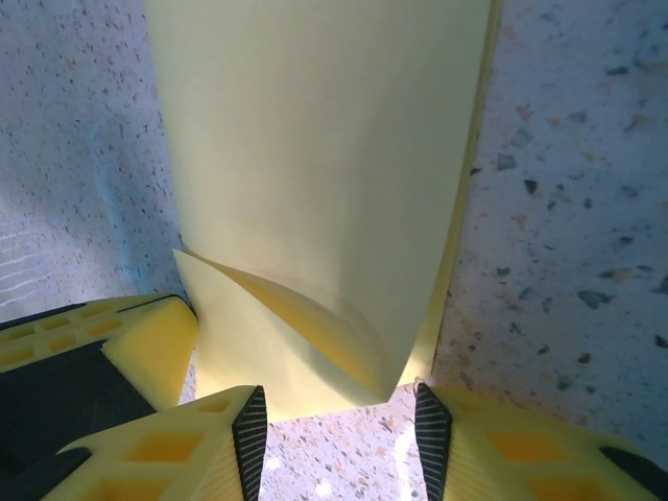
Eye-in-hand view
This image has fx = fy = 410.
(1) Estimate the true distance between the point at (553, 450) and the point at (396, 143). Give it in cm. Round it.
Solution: ~6 centimetres
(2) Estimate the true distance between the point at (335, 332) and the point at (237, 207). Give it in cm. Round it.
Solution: ~4 centimetres
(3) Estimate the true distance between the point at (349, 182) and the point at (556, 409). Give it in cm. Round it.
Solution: ~6 centimetres
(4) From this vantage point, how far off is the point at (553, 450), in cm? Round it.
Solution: ~6 centimetres
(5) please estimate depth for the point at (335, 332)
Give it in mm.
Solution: ~106 millimetres
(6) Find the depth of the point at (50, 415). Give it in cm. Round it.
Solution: ~11 centimetres
